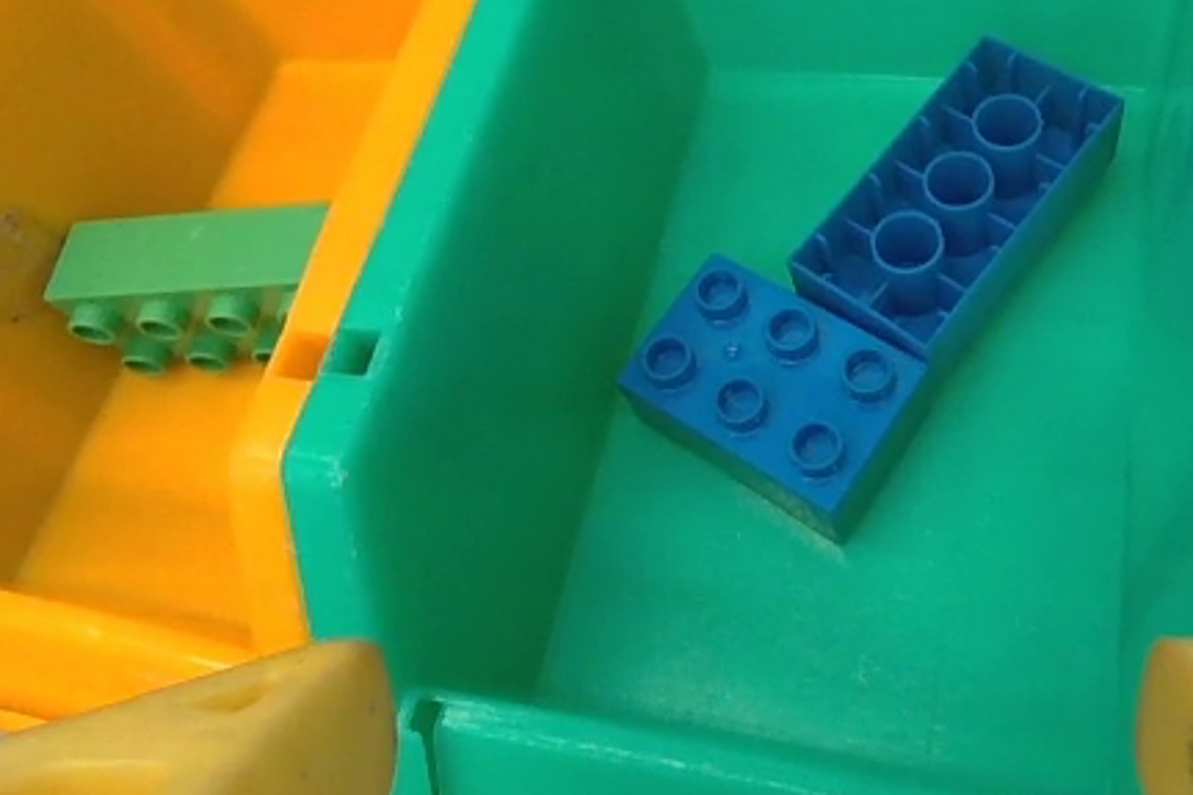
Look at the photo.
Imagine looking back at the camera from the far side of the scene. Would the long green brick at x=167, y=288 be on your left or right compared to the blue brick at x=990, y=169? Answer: Right
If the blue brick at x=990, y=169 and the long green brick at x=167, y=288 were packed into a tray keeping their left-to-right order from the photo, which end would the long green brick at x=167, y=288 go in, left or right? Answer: Left
